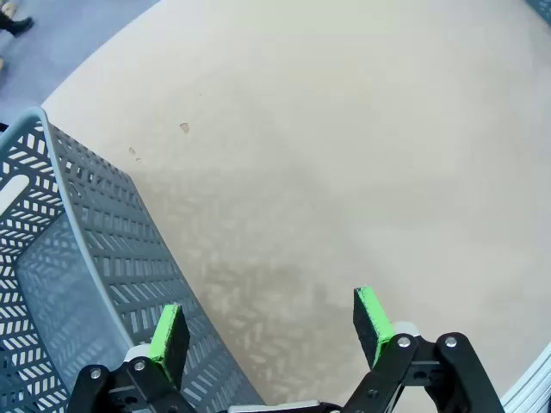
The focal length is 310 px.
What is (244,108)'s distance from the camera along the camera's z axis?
0.28 meters

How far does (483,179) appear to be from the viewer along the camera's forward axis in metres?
0.24

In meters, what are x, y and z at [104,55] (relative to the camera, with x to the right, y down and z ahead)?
(-0.208, -0.188, 0.310)

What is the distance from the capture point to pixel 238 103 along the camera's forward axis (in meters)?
0.28

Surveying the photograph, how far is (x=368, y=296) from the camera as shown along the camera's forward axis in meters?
0.12

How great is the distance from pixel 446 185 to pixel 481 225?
0.05m

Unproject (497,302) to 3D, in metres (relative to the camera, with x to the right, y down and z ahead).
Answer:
(0.203, 0.086, 0.224)

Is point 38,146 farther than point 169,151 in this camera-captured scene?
No

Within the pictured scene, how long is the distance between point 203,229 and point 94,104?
0.20 metres

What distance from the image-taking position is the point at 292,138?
0.874 feet

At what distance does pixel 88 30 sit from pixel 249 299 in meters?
2.00

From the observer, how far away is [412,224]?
244 millimetres

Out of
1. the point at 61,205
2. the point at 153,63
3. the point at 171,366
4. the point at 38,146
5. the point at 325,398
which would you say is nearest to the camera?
the point at 171,366

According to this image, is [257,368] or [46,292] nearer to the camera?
[257,368]

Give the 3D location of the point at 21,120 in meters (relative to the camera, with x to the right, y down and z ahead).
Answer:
(-0.176, -0.061, 0.158)

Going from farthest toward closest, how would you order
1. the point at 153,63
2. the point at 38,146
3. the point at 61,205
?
the point at 153,63, the point at 61,205, the point at 38,146

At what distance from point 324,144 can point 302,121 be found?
0.093 feet

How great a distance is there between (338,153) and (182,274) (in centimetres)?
17.0

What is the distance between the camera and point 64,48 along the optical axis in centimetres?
143.8

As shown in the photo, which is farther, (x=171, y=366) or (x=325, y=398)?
(x=325, y=398)

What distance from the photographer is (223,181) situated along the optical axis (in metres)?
0.27

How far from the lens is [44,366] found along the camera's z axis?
238mm

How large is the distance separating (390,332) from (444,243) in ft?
0.57
